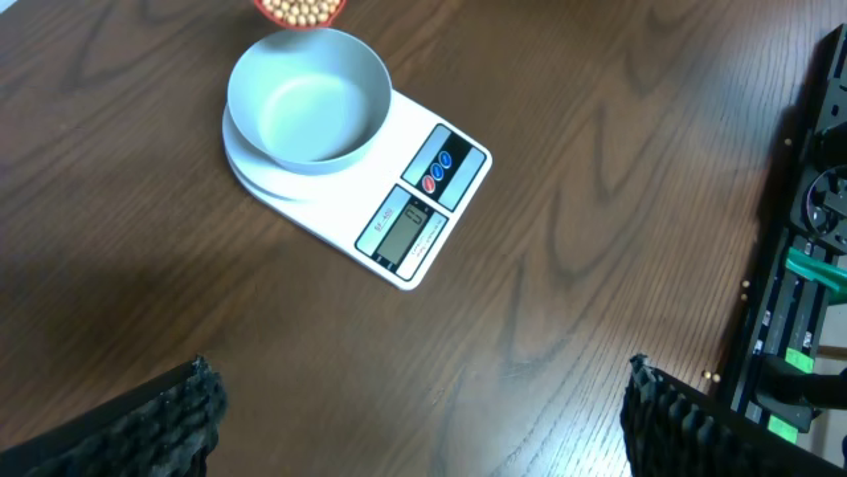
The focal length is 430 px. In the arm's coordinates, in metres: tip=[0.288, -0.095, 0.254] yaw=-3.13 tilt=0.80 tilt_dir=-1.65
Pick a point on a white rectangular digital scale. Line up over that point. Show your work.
White rectangular digital scale: pixel (384, 207)
Spot straight below the gripper: (393, 390)
Offset right in the image ≈ -0.013 m
Offset up in the image ≈ 0.146 m
Image right, in the arm's axes = (cos(yaw), sin(yaw)) = (cos(-3.13), sin(-3.13)) = (-1.000, -0.012)
Image up, in the arm's axes = (-sin(yaw), cos(yaw)) = (0.012, -1.000)
Move = offset right · image right + offset up · image up = -0.013 · (-1.000, -0.012) + 0.146 · (0.012, -1.000) = (0.015, -0.146) m
Target = tip + move = (0.288, -0.095) + (0.015, -0.146) = (0.303, -0.241) m
Length of the move = √(0.015² + (-0.146)²) = 0.147 m
Lined up already (within 0.02 m)? 0.147 ≥ 0.02, so no
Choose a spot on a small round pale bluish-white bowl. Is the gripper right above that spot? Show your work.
Small round pale bluish-white bowl: pixel (310, 80)
Spot straight below the gripper: (393, 390)
Offset right in the image ≈ -0.080 m
Offset up in the image ≈ 0.248 m
Image right, in the arm's axes = (cos(yaw), sin(yaw)) = (cos(-3.13), sin(-3.13)) = (-1.000, -0.012)
Image up, in the arm's axes = (-sin(yaw), cos(yaw)) = (0.012, -1.000)
Move = offset right · image right + offset up · image up = -0.080 · (-1.000, -0.012) + 0.248 · (0.012, -1.000) = (0.083, -0.247) m
Target = tip + move = (0.288, -0.095) + (0.083, -0.247) = (0.371, -0.342) m
Length of the move = √(0.083² + (-0.247)²) = 0.261 m
Lined up (within 0.02 m)? 0.261 ≥ 0.02, so no
